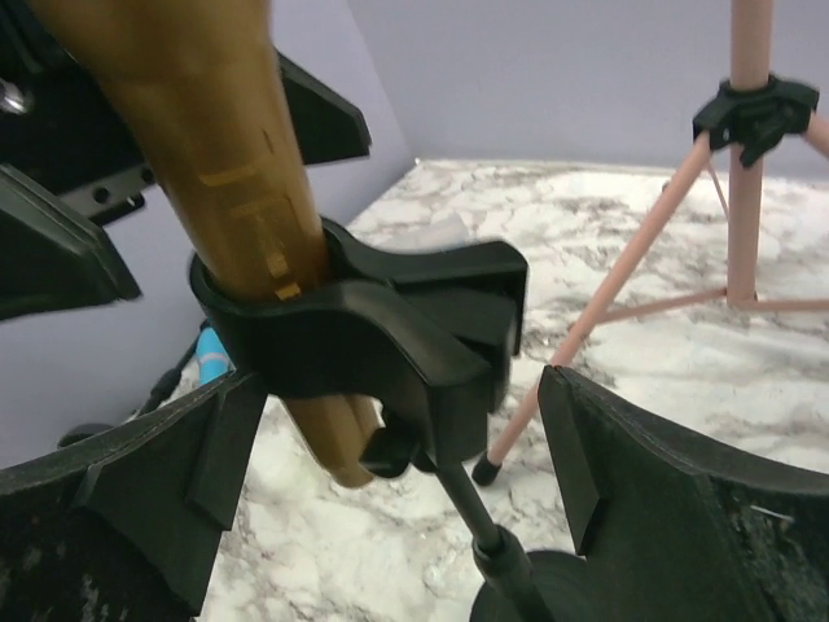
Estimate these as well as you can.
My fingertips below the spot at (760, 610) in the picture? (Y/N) N.
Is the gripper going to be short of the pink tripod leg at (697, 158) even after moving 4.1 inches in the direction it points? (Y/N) Y.
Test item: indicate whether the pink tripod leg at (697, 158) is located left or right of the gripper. Right.
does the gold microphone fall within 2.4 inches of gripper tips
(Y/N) N.
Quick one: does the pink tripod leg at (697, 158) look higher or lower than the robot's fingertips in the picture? Higher.
